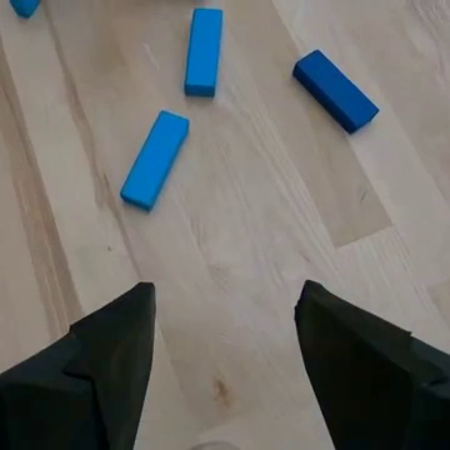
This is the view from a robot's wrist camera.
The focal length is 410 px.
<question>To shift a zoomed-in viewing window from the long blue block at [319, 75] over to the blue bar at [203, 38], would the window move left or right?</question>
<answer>left</answer>
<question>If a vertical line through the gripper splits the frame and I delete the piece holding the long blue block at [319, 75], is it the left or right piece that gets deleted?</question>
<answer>right</answer>
